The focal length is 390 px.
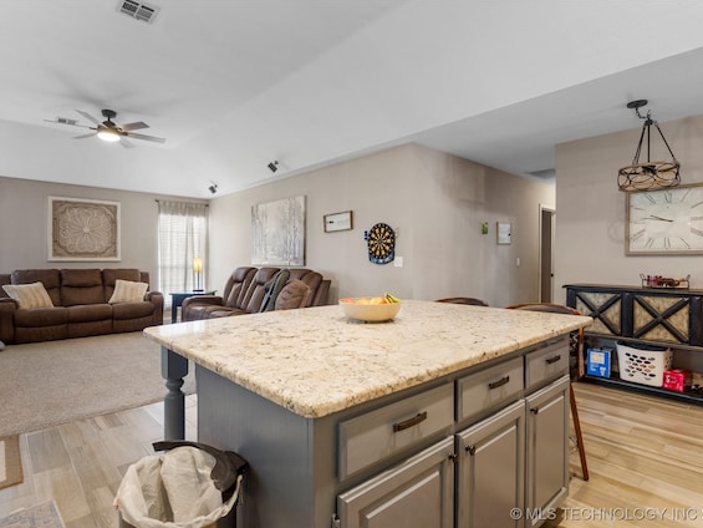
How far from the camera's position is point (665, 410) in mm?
3271

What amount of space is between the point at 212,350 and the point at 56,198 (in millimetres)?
7122

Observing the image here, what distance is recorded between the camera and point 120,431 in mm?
2708

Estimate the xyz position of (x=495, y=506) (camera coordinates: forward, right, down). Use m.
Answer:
(1.41, 0.51, 0.86)

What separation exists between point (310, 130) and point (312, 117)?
228 mm

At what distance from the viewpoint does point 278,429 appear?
3.30 feet

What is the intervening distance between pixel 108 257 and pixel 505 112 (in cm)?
695

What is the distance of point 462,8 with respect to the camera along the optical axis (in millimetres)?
2732

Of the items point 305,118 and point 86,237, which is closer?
point 305,118

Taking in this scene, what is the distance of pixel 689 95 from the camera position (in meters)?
3.17

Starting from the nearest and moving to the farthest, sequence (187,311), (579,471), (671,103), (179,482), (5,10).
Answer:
(179,482), (579,471), (5,10), (671,103), (187,311)

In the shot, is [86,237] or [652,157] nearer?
[652,157]

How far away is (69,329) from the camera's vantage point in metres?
5.65

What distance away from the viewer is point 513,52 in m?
2.88

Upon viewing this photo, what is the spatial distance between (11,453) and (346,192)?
4059mm

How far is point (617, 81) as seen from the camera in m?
2.87

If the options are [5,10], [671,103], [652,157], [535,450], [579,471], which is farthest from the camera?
[652,157]

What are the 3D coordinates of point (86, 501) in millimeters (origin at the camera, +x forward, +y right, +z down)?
(1941, -1342, 1199)

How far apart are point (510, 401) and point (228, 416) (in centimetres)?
104

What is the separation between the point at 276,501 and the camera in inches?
39.9

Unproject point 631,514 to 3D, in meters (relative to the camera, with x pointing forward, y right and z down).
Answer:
(1.95, 1.36, 1.22)

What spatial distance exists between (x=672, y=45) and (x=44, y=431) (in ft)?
15.8

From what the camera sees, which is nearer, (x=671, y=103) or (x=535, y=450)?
(x=535, y=450)
